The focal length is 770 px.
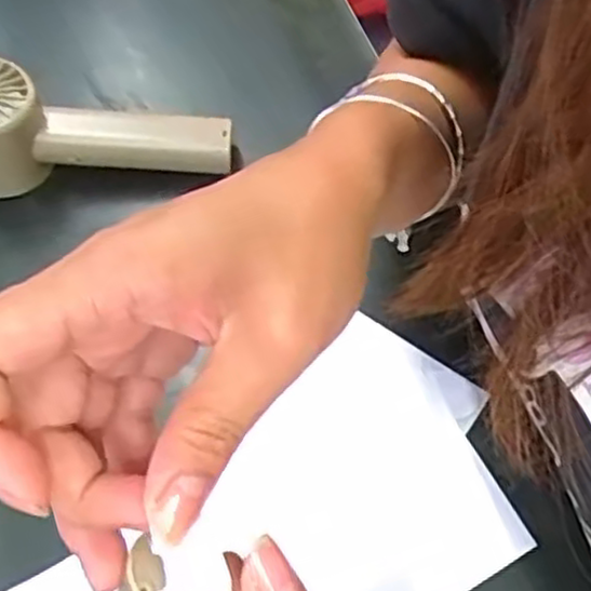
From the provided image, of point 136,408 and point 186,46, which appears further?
point 186,46

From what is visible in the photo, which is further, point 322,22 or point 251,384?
point 322,22

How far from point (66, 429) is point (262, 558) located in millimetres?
60

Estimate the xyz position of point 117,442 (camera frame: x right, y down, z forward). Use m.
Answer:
(-0.052, 0.043, 0.230)

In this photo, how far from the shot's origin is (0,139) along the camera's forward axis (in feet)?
1.339

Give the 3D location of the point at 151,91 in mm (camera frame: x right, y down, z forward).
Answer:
(-97, -138, 520)

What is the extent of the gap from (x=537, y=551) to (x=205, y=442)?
0.220 metres

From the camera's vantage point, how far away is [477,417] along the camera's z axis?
0.381 m

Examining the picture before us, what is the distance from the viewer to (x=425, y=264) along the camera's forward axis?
0.854 feet

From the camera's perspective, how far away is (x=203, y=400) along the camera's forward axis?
19.5 centimetres

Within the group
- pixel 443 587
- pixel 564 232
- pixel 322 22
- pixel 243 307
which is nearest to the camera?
pixel 243 307

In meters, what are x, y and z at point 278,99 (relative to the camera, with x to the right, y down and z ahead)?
(-0.012, -0.139, 0.546)

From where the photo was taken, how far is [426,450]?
37.9 centimetres

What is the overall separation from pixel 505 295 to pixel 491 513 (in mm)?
157

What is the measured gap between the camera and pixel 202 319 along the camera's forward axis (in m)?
0.196

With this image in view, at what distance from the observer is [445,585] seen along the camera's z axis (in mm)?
348

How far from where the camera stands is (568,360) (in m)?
0.233

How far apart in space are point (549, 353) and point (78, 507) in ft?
0.474

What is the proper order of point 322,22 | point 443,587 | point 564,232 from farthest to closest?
point 322,22
point 443,587
point 564,232

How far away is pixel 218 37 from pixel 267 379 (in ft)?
1.221

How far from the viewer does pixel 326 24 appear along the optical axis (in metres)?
0.501

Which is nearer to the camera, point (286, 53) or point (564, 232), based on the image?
point (564, 232)

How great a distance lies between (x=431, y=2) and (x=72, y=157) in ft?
0.725
